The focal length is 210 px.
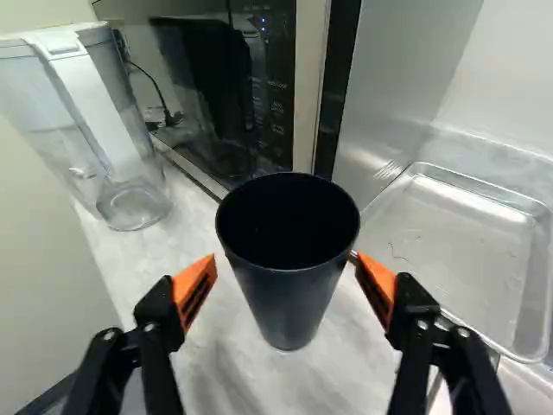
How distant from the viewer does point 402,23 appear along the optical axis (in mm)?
152

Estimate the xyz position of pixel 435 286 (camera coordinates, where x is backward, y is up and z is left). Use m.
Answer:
(-0.268, -0.091, -0.196)

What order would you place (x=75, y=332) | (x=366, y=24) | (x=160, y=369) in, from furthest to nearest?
(x=75, y=332) → (x=366, y=24) → (x=160, y=369)

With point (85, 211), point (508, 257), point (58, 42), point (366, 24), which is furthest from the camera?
point (85, 211)

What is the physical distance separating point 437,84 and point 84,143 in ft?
1.548

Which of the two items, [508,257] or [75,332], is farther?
[75,332]

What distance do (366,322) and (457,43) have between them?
39.3cm

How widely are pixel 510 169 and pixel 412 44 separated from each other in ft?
1.218

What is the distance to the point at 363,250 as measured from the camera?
31.2 cm

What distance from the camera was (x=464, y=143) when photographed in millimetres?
408

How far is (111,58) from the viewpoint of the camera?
218 mm

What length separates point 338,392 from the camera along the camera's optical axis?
0.648ft

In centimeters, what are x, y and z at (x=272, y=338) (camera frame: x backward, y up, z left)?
(-19.3, -11.4, 1.1)

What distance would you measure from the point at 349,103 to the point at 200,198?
336mm

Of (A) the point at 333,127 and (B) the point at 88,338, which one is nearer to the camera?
(A) the point at 333,127

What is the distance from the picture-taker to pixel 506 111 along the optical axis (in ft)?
1.183

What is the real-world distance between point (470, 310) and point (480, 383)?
0.217 m

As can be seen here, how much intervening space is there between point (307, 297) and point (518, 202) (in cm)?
47.9

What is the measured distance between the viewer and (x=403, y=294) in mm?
117

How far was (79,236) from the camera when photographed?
1.994ft

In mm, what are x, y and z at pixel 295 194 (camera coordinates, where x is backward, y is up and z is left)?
(-169, 18, -8)

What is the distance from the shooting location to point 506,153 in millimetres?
371

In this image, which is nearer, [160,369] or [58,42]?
[160,369]
